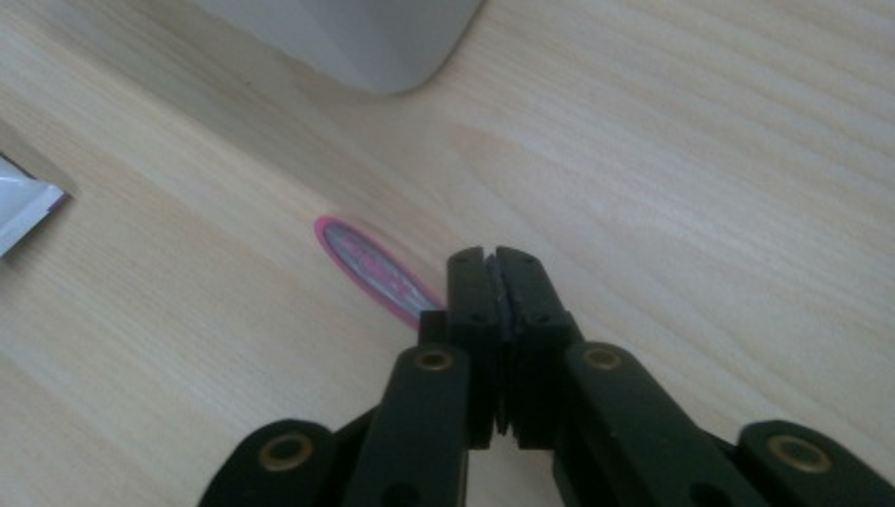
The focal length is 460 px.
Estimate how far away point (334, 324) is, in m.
0.147
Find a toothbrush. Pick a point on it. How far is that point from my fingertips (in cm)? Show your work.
Where the fingertips would meet: pixel (482, 280), depth ≈ 11.2 cm
Toothbrush: pixel (364, 258), depth ≈ 14.5 cm
Ahead = object depth - fingertip depth = 14.5 - 11.2 = 3.3 cm
Right of the fingertips ≈ -3.5 cm
Down from the fingertips ≈ -0.5 cm
Straight-line distance = sqrt(ahead^2 + right^2 + down^2) = sqrt(3.3^2 + (-3.5)^2 + (-0.5)^2) = 4.8 cm
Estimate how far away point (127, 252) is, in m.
0.159
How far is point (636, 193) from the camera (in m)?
0.133
